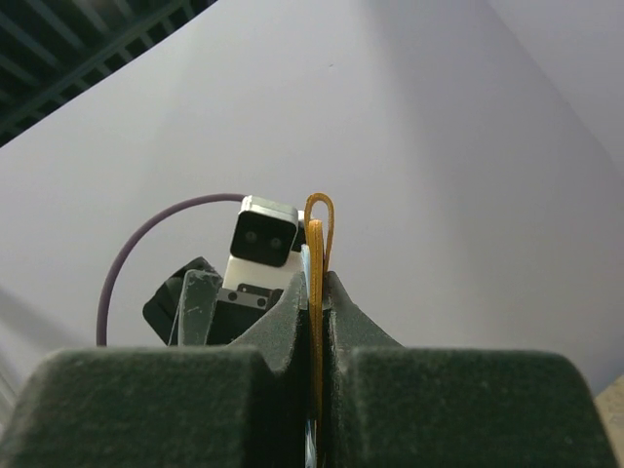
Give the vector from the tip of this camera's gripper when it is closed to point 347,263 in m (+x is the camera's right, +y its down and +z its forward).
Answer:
(0.050, 0.025, 0.495)

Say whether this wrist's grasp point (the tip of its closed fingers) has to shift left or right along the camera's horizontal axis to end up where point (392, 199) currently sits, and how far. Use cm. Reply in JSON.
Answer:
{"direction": "right", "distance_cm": 12.7}

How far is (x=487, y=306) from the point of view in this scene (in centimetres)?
64.6

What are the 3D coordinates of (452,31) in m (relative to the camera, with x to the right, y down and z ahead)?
(0.237, -0.365, 0.667)

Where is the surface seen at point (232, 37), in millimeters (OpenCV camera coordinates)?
(-149, -349, 658)

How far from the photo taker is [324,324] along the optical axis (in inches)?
3.92

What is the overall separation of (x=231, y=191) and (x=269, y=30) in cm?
28.9

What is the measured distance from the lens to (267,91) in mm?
655

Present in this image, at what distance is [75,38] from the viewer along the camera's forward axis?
7.071 feet

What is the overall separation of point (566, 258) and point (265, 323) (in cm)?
71.3

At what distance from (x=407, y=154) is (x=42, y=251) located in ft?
2.087

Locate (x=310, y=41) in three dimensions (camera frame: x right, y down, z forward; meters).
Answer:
(-0.014, -0.344, 0.661)

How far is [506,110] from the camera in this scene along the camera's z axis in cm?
66.3

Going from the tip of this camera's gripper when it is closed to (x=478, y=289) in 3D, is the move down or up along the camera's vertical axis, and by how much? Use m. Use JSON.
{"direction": "down", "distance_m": 0.069}

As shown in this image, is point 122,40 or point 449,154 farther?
point 122,40

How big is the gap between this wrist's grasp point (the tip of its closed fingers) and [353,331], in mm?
62

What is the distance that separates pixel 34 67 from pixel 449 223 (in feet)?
8.359

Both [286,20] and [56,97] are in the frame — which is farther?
[56,97]

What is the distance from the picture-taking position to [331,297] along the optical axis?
0.114 meters

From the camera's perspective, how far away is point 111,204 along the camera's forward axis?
0.639 metres

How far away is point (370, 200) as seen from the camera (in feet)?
2.134

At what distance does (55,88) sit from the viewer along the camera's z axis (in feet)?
7.150

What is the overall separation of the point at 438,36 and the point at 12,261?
82.3 cm

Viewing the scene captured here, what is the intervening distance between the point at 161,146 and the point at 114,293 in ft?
0.849

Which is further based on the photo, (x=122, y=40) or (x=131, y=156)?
(x=122, y=40)
